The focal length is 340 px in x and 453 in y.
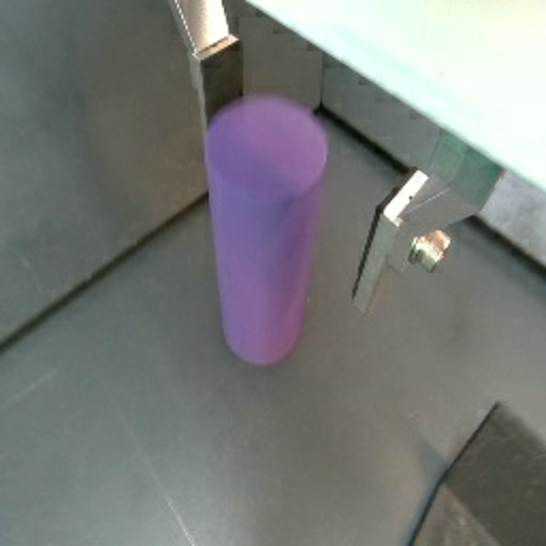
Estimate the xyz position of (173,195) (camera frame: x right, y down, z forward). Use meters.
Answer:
(-0.067, -0.044, 0.241)

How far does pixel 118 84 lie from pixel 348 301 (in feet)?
0.61

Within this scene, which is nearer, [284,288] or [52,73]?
[284,288]

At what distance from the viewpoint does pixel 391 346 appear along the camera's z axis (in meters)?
0.21

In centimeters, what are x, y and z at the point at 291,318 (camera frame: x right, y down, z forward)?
(1.3, 1.7, 17.7)

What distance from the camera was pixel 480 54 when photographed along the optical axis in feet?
0.20

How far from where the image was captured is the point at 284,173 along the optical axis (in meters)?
0.13

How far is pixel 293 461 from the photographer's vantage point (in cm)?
17.4

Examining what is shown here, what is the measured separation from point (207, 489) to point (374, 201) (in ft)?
0.65

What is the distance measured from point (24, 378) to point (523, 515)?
260 millimetres

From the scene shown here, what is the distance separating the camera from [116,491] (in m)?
0.16

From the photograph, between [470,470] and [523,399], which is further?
[523,399]

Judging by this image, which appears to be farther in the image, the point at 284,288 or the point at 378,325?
the point at 378,325

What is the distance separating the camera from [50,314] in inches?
8.25

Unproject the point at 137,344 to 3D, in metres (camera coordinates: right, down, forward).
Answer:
(-0.078, 0.031, 0.202)

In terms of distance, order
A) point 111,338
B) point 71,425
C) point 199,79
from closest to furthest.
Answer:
point 199,79, point 71,425, point 111,338

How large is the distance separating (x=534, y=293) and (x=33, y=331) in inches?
13.06

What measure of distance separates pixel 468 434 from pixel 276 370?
0.11m

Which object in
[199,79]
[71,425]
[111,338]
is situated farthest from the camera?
[111,338]

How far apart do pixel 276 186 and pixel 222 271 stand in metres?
0.05

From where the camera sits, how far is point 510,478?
150 mm

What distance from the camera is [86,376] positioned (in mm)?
192

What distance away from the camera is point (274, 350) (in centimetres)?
19.0
